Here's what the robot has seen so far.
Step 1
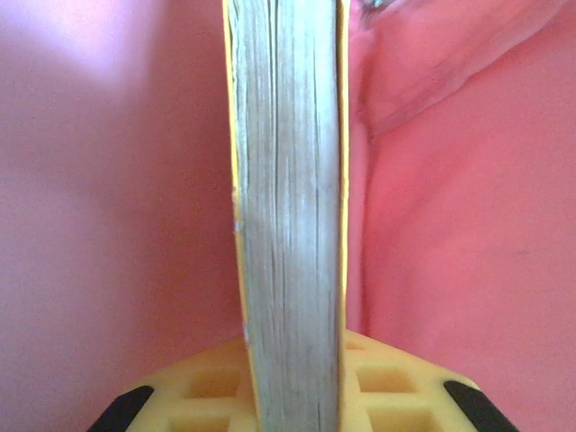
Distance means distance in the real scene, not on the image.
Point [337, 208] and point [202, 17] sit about 0.15 metres from each other.
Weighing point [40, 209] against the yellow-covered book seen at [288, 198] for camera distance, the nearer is the yellow-covered book seen at [288, 198].
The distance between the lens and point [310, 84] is 0.05 metres.
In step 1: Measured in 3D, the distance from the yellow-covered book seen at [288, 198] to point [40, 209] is 0.12 metres.
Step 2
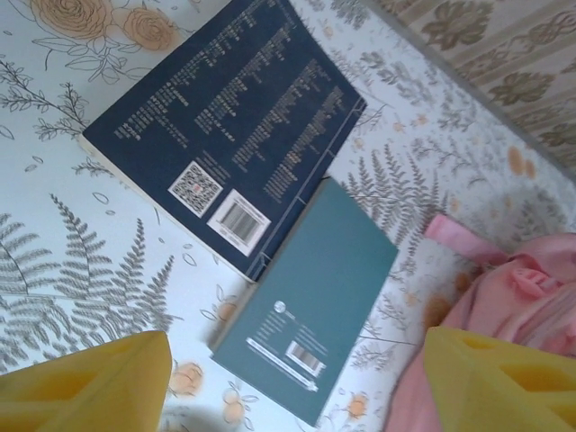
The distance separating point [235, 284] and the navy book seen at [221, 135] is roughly 0.10 metres.
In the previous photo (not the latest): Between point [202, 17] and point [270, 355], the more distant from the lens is point [202, 17].
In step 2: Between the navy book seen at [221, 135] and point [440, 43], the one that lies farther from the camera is point [440, 43].
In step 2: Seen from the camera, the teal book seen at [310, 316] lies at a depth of 0.24 metres.
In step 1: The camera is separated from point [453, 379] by 0.06 metres.
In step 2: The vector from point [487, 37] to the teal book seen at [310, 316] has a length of 0.37 metres.
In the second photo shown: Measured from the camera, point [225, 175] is 0.22 metres away.
